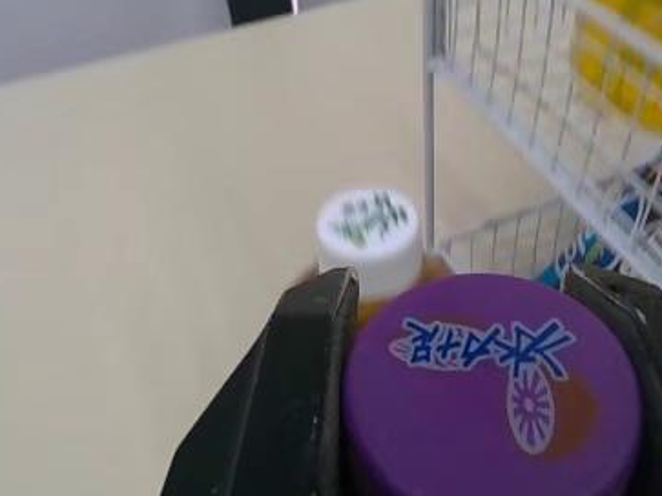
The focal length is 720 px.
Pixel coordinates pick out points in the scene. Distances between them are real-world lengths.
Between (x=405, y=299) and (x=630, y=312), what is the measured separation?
0.025m

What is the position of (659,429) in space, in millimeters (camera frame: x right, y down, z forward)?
(30, 17, 64)

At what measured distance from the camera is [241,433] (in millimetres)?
65

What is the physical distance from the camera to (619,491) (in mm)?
64

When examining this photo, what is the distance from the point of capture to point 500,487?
0.063 metres

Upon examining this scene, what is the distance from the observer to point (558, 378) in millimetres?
70

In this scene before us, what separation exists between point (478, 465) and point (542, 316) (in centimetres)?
2.0

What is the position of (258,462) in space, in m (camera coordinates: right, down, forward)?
(-0.006, 0.018, 0.062)

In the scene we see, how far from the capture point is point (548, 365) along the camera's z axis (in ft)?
0.234

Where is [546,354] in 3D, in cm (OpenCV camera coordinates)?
(2.2, 1.1, 7.2)

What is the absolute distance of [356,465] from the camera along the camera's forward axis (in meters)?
0.069

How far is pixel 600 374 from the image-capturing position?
7.0cm

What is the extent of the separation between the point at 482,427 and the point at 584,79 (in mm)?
173

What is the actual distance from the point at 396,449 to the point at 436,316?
1.7 cm

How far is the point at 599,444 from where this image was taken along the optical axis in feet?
0.213

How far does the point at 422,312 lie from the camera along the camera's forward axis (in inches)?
3.09
